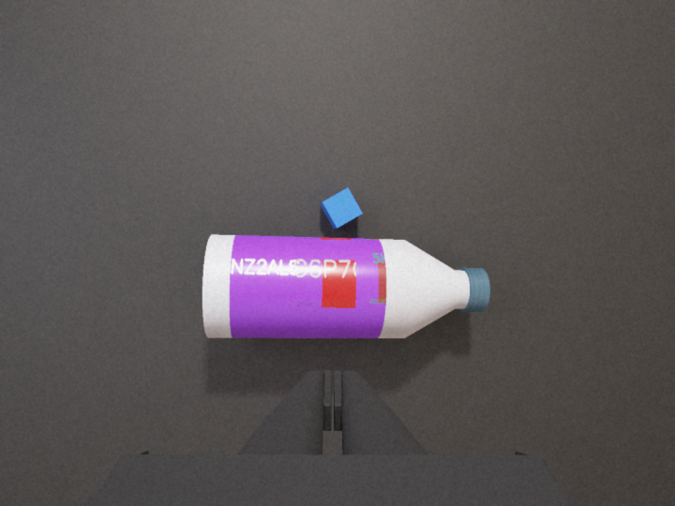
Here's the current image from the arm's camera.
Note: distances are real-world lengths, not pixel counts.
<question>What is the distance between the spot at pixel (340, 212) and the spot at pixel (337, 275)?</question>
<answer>roughly 2.4 inches</answer>
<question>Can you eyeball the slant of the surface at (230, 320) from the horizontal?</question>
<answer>roughly 33°</answer>
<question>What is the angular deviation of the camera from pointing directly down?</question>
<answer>roughly 7°</answer>
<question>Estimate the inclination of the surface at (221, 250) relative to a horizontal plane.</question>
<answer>roughly 46°</answer>
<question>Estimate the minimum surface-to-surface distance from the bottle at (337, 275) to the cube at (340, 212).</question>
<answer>roughly 0.3 inches</answer>
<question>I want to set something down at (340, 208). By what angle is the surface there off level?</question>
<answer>roughly 0°</answer>
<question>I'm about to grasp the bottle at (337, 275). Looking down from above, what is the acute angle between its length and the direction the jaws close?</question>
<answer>roughly 1°</answer>
